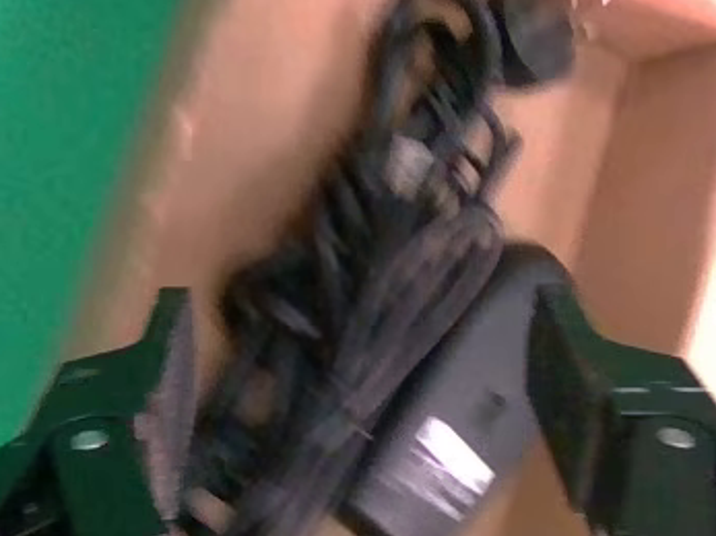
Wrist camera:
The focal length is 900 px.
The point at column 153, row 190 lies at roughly 0.250 m from the camera.
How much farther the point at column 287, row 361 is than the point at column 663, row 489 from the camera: 0.159 m.
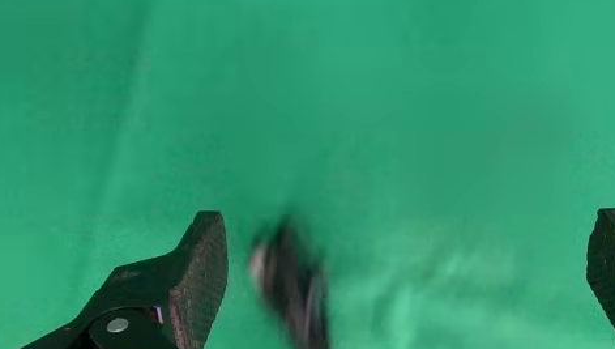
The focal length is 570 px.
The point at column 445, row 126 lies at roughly 0.263 m from the camera.
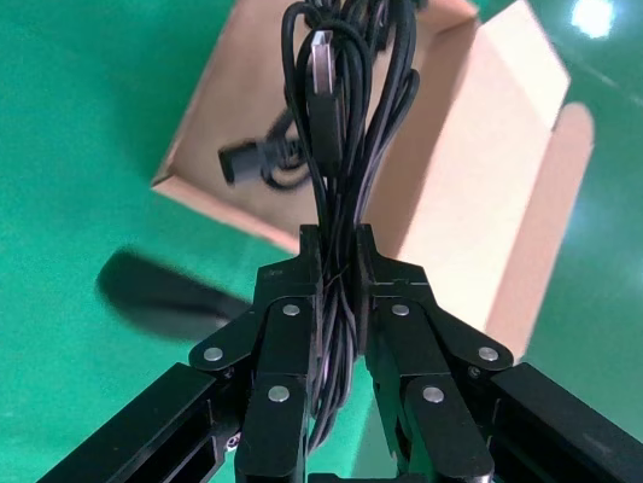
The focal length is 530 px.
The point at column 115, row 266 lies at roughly 0.364 m from the camera.
